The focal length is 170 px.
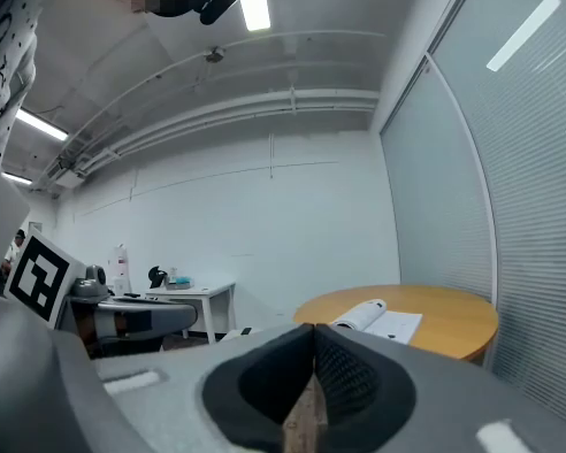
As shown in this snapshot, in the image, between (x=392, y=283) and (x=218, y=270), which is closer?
(x=392, y=283)

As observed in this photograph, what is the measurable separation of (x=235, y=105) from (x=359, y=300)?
7.729 ft

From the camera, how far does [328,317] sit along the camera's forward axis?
0.72 meters

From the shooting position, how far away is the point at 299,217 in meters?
2.10

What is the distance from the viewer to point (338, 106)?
184.7 cm

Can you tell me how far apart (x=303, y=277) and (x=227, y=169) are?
176.3cm

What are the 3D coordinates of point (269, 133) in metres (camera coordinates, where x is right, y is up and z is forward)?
(-0.218, 1.318, 2.373)

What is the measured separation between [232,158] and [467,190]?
2578mm

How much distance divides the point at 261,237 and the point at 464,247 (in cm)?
197.1

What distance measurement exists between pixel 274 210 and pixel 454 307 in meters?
1.96

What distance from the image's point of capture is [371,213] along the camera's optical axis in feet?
6.29

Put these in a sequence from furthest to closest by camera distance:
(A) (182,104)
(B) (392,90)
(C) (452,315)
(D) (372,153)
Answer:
(A) (182,104), (D) (372,153), (B) (392,90), (C) (452,315)

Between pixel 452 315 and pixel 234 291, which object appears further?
pixel 234 291

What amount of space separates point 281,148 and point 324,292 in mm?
1949

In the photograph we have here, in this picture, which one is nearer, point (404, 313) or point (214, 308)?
point (404, 313)

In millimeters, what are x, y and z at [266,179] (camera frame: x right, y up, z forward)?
(-223, 602, 2252)

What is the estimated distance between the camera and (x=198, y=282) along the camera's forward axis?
221.8 cm

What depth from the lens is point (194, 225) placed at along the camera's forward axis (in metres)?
2.34

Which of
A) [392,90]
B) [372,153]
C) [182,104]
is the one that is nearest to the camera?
[392,90]

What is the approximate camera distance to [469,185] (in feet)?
2.10

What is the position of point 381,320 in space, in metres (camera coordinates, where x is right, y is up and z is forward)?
(0.389, -0.382, 0.571)

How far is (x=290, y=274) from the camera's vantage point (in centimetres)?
201.4

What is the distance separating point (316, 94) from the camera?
67.45 inches
